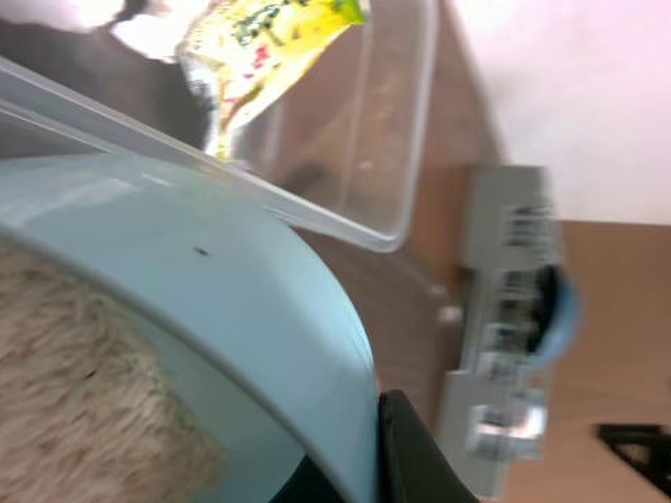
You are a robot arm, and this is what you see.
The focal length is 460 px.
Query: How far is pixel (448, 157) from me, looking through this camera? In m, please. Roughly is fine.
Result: about 0.57 meters
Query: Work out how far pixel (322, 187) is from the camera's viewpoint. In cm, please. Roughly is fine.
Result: about 33 centimeters
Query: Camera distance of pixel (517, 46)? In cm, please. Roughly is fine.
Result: about 57 centimeters
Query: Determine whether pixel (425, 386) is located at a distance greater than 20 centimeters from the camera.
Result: yes
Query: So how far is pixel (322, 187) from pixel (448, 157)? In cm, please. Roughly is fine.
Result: about 29 centimeters
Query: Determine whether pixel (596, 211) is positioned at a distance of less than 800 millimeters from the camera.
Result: no
